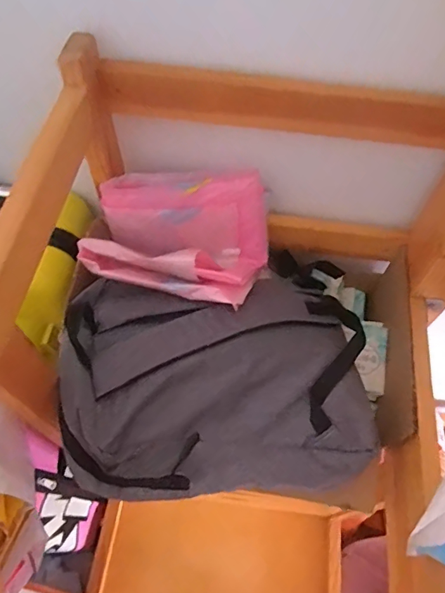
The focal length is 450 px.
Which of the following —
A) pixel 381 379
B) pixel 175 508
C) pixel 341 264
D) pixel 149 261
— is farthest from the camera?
pixel 175 508

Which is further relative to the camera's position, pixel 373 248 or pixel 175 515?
pixel 175 515

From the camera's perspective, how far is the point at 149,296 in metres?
0.64

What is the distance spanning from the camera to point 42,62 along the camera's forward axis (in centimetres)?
52.3

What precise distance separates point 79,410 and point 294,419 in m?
0.28

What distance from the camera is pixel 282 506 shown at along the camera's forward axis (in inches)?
43.30

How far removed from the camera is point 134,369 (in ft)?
1.89

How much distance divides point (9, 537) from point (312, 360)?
0.42m

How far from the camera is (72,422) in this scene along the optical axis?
1.805 feet

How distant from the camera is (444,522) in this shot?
0.50 m

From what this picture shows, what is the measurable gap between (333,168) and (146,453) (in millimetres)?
516

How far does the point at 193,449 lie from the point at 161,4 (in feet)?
2.03

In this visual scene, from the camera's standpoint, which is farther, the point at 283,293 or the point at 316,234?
the point at 316,234

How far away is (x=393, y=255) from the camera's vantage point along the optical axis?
2.669ft

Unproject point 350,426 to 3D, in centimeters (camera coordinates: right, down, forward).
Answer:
(17.0, 17.3, 60.1)

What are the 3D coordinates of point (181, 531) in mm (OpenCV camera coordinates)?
(-98, 567, 1087)

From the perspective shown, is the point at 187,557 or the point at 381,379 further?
the point at 187,557

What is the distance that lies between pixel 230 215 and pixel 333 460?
38.7 cm

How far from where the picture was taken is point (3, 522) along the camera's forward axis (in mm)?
490

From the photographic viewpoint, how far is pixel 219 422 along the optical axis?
59.8 centimetres

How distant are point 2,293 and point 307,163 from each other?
0.49 metres

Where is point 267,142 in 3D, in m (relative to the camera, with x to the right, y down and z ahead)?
(0.066, -0.225, 0.663)

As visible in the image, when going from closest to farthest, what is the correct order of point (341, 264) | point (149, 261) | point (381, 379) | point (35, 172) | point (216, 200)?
point (35, 172), point (149, 261), point (216, 200), point (381, 379), point (341, 264)
